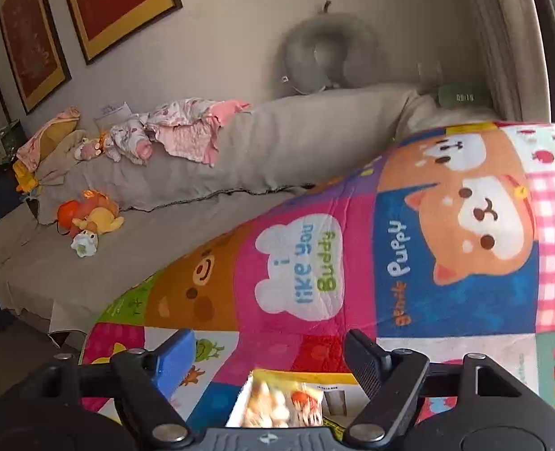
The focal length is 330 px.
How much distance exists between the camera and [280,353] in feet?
1.345

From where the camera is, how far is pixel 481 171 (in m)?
0.357

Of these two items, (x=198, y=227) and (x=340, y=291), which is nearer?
(x=340, y=291)

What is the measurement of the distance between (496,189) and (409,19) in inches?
34.53

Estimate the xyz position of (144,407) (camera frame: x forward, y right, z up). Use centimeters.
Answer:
(6.0, -2.9, -3.9)

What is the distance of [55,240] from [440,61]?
1.847 m

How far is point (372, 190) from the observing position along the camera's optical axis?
436 mm

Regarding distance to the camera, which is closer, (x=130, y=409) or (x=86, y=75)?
(x=130, y=409)

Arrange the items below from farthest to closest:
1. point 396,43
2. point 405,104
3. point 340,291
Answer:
point 396,43 > point 405,104 > point 340,291

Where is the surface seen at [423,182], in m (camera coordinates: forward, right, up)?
(0.397, 0.185, 0.058)

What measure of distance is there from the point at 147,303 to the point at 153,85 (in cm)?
119.7

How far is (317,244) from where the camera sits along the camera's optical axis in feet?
1.396

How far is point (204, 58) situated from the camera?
4.048 feet

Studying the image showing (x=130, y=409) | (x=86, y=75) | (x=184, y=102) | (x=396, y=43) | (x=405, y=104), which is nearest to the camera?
(x=130, y=409)

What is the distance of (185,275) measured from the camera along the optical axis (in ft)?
1.751

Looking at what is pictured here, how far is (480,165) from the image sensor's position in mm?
364

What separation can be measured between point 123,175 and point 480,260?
4.759 feet

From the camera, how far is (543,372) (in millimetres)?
252

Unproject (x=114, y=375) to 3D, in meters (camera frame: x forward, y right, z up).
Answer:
(0.077, -0.045, -0.040)

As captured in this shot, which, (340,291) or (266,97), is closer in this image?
(340,291)

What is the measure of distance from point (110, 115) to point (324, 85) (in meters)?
1.109

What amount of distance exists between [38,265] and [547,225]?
5.572 feet

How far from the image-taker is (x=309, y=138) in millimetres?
997
